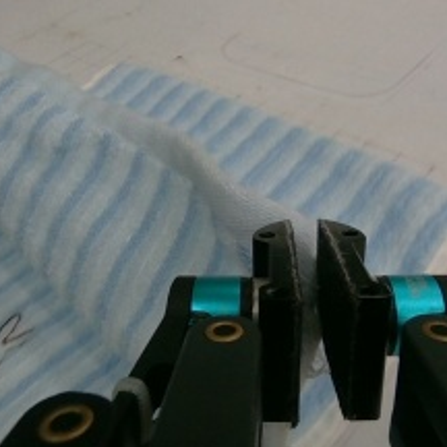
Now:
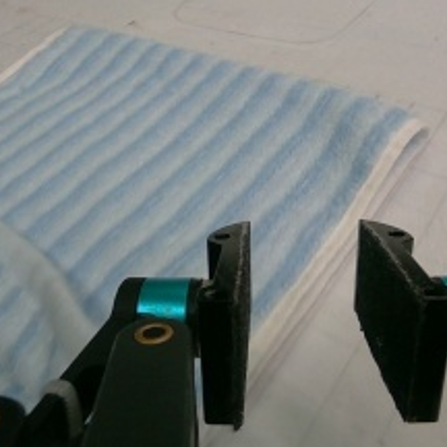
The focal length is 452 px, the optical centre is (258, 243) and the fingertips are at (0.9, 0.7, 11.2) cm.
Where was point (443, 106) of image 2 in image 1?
out of view
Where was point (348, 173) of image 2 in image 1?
[398, 270]
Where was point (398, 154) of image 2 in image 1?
out of view
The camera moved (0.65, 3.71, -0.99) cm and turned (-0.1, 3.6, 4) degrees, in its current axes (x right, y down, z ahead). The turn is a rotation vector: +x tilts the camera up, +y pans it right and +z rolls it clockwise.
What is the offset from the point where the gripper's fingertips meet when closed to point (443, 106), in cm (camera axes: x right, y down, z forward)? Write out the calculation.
In image 1: out of view, so can't triangulate
Depth ≈ 23.5 cm
Right of the camera = (x - centre x) × depth / focal length = (443 - 258) × 23.5 / 452 = 9.6 cm
Down from the camera = (y - centre y) × depth / focal length = (106 - 243) × 23.5 / 452 = -7.1 cm
From the fingertips = (right, down, depth) - fingertips = (9.6, -7.1, 23.5) - (0.9, 0.7, 11.2) = (8.7, -7.8, 12.3) cm
Between the fingers? no
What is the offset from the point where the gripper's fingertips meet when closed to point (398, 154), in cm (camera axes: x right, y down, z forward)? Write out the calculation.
In image 1: out of view, so can't triangulate
Depth ≈ 21.5 cm
Right of the camera = (x - centre x) × depth / focal length = (398 - 258) × 21.5 / 452 = 6.7 cm
Down from the camera = (y - centre y) × depth / focal length = (154 - 243) × 21.5 / 452 = -4.2 cm
From the fingertips = (right, down, depth) - fingertips = (6.7, -4.2, 21.5) - (0.9, 0.7, 11.2) = (5.8, -4.9, 10.3) cm
Between the fingers? no
